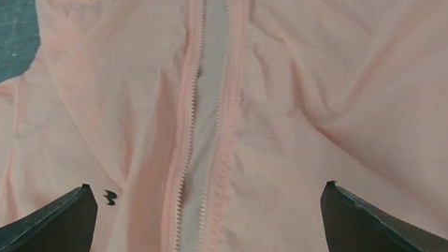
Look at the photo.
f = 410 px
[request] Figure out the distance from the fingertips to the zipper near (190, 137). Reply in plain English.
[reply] Straight-line range from the fingertips to the zipper near (190, 137): 20.5cm.
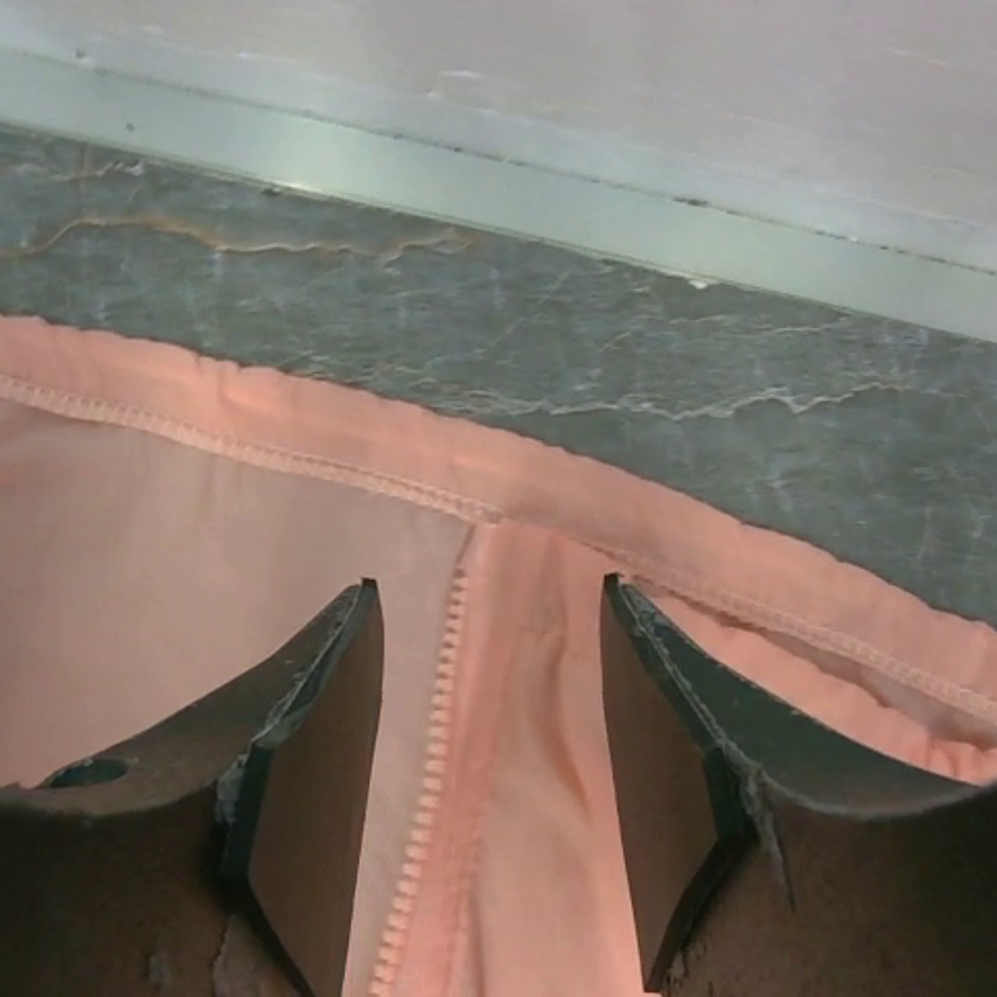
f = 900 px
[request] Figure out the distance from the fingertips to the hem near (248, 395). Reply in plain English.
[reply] Straight-line range from the fingertips to the hem near (248, 395): 9.2cm.
